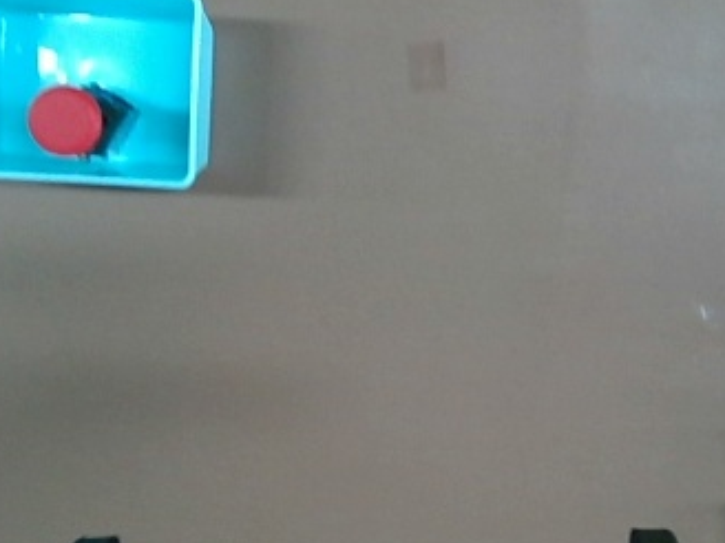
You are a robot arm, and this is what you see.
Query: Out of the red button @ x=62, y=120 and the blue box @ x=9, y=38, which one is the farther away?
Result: the blue box
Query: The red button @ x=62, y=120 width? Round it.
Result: ~4 centimetres
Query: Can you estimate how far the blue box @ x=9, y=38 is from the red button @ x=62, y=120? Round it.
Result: ~11 centimetres
